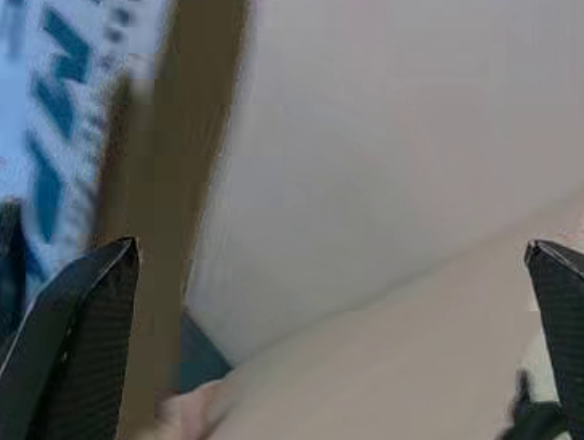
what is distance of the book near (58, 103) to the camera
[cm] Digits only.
22.7
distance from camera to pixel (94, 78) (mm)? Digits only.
217
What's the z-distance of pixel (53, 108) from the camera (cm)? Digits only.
22.8
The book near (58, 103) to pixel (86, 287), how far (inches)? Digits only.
6.2
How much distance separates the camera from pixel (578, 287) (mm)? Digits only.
98
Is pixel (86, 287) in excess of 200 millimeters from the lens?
no
